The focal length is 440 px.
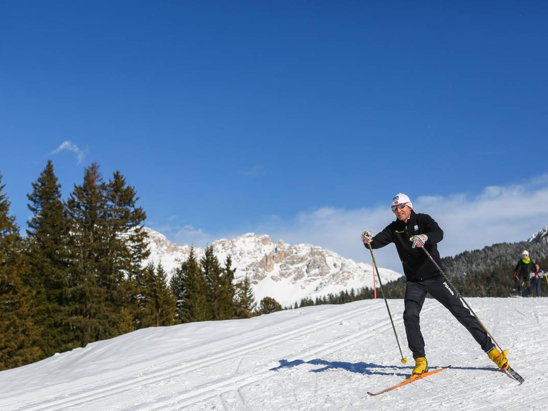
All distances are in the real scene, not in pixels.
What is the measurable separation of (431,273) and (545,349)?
2393 mm

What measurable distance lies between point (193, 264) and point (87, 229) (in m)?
14.6

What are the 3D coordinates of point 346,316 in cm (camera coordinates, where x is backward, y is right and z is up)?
(-1285, 214, -326)

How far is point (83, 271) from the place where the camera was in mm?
26089

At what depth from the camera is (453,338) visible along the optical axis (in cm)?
843

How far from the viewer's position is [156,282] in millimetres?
37586

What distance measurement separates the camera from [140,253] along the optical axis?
29.3m

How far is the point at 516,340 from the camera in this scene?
7.48 meters

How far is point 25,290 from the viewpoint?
23319 millimetres

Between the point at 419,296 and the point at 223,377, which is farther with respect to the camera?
the point at 223,377

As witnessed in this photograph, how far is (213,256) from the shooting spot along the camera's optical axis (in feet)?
150

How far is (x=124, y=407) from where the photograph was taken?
20.0 ft

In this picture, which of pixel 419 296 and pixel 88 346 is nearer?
pixel 419 296

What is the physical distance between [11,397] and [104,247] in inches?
784

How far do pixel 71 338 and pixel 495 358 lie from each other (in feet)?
86.3

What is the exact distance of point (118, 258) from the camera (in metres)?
27.5

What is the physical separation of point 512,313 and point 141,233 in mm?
23946

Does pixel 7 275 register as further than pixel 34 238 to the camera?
No

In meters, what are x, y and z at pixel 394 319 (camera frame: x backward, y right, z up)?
(-11.85, 3.25, -3.08)

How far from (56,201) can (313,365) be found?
26731mm

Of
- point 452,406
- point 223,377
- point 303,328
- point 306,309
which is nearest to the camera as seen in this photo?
point 452,406

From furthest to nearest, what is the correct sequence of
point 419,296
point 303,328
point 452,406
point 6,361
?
point 6,361 > point 303,328 > point 419,296 > point 452,406

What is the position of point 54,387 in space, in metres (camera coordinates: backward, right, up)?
(-8.15, -4.13, -3.42)
